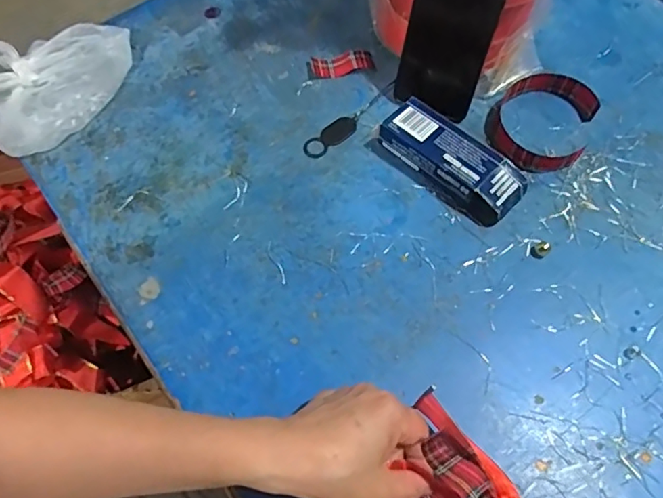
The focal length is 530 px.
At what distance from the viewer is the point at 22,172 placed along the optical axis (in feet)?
3.357

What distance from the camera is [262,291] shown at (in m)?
0.465

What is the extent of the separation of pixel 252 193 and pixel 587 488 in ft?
1.213

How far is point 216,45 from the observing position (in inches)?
23.35

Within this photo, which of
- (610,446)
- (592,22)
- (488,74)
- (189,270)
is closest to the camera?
(610,446)

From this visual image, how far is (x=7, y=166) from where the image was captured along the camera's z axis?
39.81 inches

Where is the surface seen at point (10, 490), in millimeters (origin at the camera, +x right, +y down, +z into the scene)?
(-191, 144, 320)

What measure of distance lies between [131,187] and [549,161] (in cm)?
39.9

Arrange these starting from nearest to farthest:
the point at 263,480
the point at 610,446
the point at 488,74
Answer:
1. the point at 263,480
2. the point at 610,446
3. the point at 488,74

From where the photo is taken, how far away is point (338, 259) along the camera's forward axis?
47.4 cm

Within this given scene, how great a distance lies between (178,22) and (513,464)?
0.568 m

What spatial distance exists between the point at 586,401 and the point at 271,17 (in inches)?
20.21

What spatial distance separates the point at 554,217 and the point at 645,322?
117 millimetres

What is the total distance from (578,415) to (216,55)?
502mm

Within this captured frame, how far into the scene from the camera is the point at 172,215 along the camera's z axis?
19.66 inches

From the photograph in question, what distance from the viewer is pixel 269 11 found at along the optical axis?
61.7 cm

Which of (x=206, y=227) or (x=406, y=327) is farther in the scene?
(x=206, y=227)

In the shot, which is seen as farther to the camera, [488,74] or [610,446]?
[488,74]

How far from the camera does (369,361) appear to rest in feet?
1.416

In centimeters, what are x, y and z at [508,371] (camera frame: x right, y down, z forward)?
(14.4, 10.0, 43.0)

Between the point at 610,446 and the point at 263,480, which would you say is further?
the point at 610,446

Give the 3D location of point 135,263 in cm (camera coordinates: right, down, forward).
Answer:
(-17.6, 1.3, 48.0)

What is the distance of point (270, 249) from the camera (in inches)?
18.88
